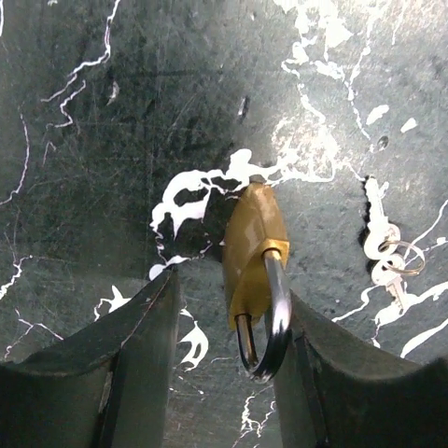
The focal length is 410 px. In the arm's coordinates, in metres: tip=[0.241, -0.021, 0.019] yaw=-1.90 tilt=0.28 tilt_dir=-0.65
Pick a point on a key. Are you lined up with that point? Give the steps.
Key: at (383, 231)
Going straight down, the gripper lands at: (218, 269)
Gap right in the picture ~ 0.059 m
Gap up in the picture ~ 0.015 m
Picture right, in the arm's axes = (cos(yaw), sin(yaw)) = (cos(-1.90), sin(-1.90)) = (-0.323, -0.946)
Picture up, in the arm's axes = (-sin(yaw), cos(yaw)) = (0.946, -0.323)
Move = gap right * picture right + gap up * picture up = 0.059 * (-0.323, -0.946) + 0.015 * (0.946, -0.323) = (-0.005, -0.061) m
Goal = tip + move = (0.241, -0.021) + (-0.005, -0.061) = (0.236, -0.082) m
Length of the move = sqrt((-0.005)**2 + (-0.061)**2) = 0.061 m
Lined up (within 0.02 m)? 0.061 >= 0.02, so no
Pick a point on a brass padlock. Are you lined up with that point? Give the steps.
Brass padlock: at (257, 237)
Going straight down, the gripper lands at: (218, 269)
Gap right in the picture ~ 0.009 m
Gap up in the picture ~ 0.034 m
Picture right, in the arm's axes = (cos(yaw), sin(yaw)) = (cos(-1.90), sin(-1.90)) = (-0.323, -0.946)
Picture up, in the arm's axes = (-sin(yaw), cos(yaw)) = (0.946, -0.323)
Move = gap right * picture right + gap up * picture up = 0.009 * (-0.323, -0.946) + 0.034 * (0.946, -0.323) = (0.029, -0.019) m
Goal = tip + move = (0.241, -0.021) + (0.029, -0.019) = (0.270, -0.040) m
Length of the move = sqrt(0.029**2 + (-0.019)**2) = 0.035 m
Lined up (within 0.02 m)? 0.035 >= 0.02, so no
